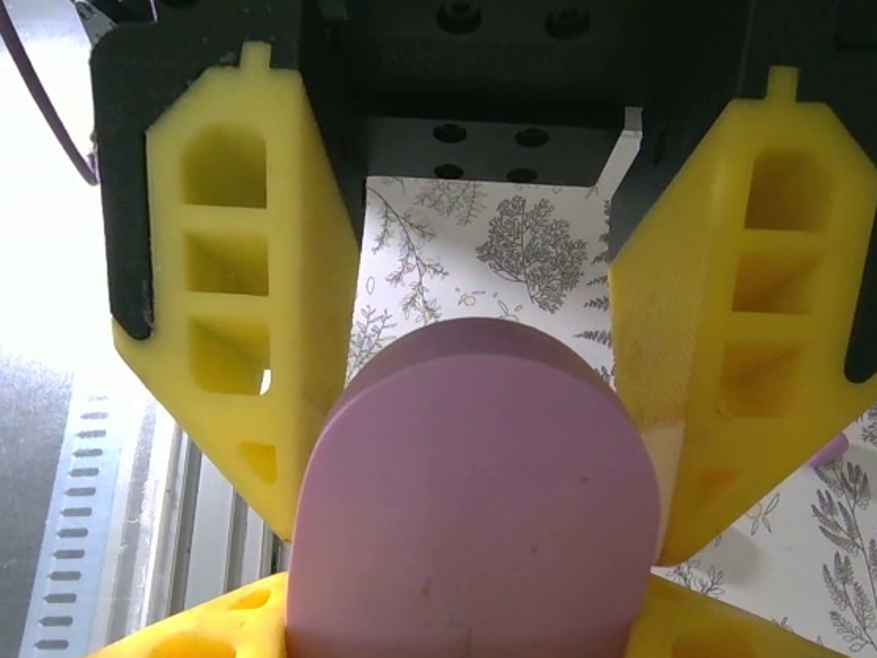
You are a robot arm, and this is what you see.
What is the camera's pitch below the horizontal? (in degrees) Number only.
63
